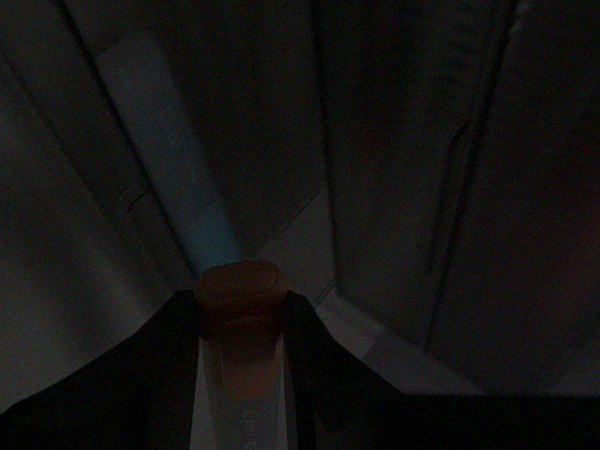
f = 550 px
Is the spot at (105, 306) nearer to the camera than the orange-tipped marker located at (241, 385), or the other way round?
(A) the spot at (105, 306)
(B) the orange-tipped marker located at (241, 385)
B
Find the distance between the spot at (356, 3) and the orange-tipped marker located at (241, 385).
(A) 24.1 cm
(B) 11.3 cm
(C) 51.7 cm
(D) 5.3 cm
B
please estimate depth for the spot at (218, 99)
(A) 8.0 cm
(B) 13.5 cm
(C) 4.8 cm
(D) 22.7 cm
D
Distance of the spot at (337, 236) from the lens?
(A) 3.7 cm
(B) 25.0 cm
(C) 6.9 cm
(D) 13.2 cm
B
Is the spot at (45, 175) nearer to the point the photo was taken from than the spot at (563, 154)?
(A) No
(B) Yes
A
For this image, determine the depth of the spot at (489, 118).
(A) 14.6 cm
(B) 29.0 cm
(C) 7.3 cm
A
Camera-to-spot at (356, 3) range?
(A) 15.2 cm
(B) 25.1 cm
A
